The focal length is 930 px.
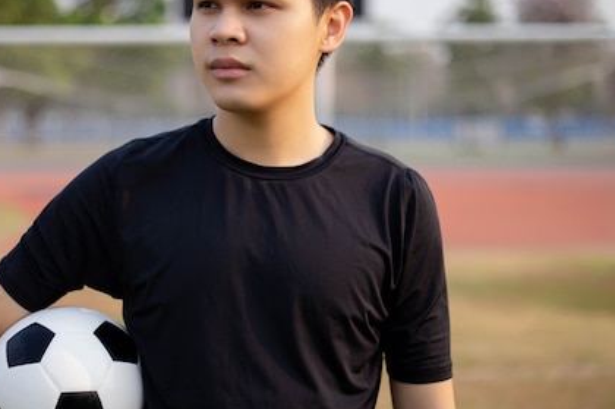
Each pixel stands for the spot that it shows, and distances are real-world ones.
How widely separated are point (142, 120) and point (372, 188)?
1676 centimetres

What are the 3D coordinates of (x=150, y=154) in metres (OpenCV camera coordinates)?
(-0.27, -0.09, 1.60)

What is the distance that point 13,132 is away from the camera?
66.4 feet

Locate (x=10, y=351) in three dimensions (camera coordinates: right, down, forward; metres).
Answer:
(-0.52, 0.26, 1.63)

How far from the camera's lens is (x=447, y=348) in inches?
65.8

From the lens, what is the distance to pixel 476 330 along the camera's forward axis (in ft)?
22.5

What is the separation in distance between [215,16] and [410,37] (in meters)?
8.64

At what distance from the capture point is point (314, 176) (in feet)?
5.25

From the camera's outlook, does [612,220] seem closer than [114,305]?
No

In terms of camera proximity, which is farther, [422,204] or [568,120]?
[568,120]

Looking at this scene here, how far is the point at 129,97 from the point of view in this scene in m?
16.1

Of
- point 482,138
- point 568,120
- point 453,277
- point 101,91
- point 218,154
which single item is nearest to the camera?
point 218,154

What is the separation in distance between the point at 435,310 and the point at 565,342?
16.8 feet

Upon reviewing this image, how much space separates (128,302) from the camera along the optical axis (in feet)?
5.29

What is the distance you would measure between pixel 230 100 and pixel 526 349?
509 centimetres

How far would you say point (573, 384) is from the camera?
5.33 meters

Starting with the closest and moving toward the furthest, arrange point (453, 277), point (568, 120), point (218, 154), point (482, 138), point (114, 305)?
point (218, 154)
point (114, 305)
point (453, 277)
point (568, 120)
point (482, 138)

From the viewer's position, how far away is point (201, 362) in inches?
59.6

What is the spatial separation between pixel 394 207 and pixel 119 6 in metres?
45.4

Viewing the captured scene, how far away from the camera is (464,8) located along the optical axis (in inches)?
1747

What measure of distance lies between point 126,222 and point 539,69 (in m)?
13.6

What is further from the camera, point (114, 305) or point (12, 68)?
point (12, 68)

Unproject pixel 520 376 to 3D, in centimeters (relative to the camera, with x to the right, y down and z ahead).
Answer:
(123, 99, 554)
